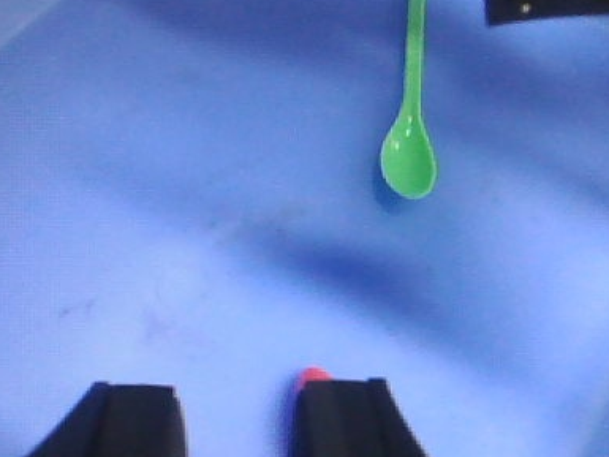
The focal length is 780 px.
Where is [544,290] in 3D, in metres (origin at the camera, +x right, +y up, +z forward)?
(0.069, -0.018, 0.233)

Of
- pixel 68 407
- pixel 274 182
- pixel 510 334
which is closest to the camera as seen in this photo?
pixel 68 407

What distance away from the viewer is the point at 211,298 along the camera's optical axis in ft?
0.73

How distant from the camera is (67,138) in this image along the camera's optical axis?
0.815 ft

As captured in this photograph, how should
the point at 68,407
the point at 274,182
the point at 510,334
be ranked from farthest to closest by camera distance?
the point at 274,182, the point at 510,334, the point at 68,407

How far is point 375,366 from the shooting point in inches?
8.51

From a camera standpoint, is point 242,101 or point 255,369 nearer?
point 255,369

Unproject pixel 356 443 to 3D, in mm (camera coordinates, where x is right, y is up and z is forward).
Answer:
(6, -26, 93)

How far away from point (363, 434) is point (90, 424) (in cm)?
3.3

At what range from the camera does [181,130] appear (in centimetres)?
25.3

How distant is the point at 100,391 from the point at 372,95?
184mm

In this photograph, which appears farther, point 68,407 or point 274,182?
point 274,182

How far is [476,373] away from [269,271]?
0.210ft

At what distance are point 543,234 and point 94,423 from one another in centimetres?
17.9

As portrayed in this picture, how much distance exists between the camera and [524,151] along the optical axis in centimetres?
25.9

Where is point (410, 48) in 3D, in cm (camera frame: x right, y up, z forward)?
(3.7, 6.3, 27.7)

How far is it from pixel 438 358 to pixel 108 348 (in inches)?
3.59

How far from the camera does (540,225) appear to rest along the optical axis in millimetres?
245

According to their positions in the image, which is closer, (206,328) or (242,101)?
(206,328)

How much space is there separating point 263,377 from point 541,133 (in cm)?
12.5

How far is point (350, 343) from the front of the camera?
219 mm

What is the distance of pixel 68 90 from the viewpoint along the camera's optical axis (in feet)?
0.85

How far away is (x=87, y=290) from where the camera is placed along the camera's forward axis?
0.22m
